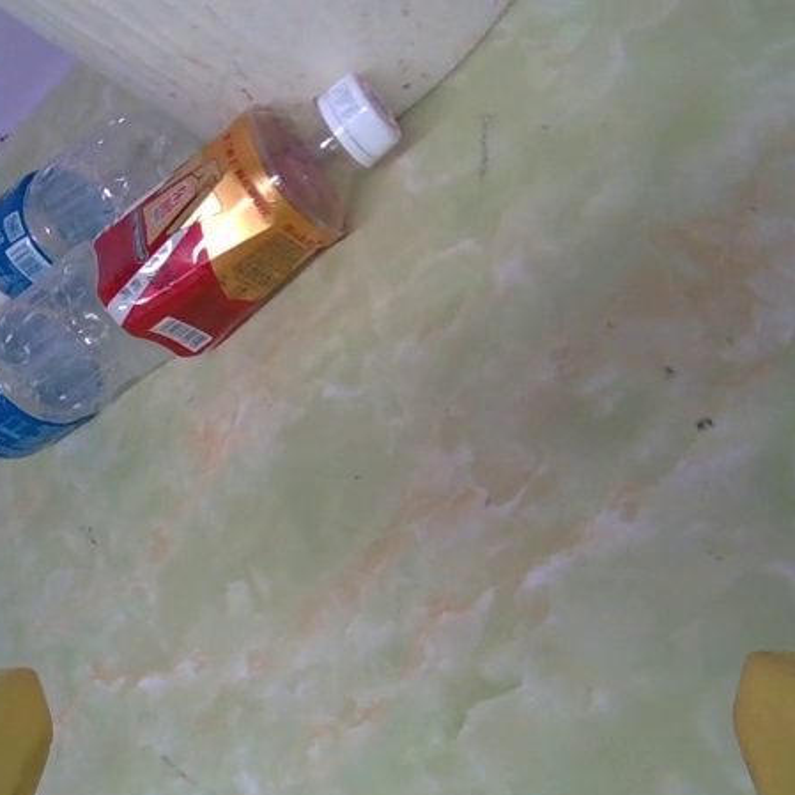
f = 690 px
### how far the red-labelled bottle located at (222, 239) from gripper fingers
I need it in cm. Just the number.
20.4

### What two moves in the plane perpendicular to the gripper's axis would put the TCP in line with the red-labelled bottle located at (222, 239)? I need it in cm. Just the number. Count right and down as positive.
[-6.0, -2.8]

